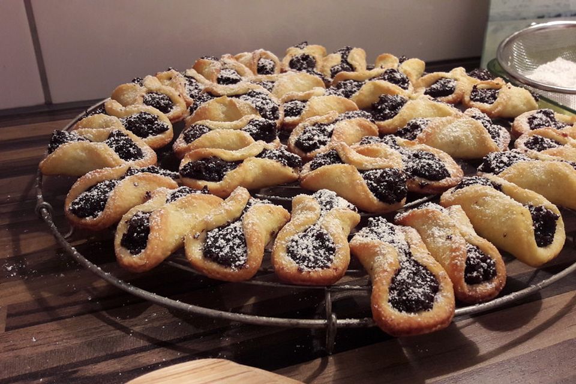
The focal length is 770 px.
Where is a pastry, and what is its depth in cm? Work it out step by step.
Pixel: (510, 217)
Endpoints: (456, 186), (561, 247)
Span in the image = sqrt((561 - 456)^2 + (247 - 186)^2) = 121 px
Physical span ≈ 6.0 cm
Depth = focal length * physical span / span in the image = 770 * 6.0 / 121 = 38.2 cm
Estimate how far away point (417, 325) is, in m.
0.322
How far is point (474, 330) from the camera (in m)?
0.354
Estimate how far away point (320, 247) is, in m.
0.356
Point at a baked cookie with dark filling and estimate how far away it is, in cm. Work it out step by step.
Pixel: (404, 279)
Endpoints: (369, 218), (432, 330)
Span in the image = sqrt((432 - 369)^2 + (330 - 218)^2) = 129 px
Physical span ≈ 5.6 cm
Depth = focal length * physical span / span in the image = 770 * 5.6 / 129 = 33.4 cm
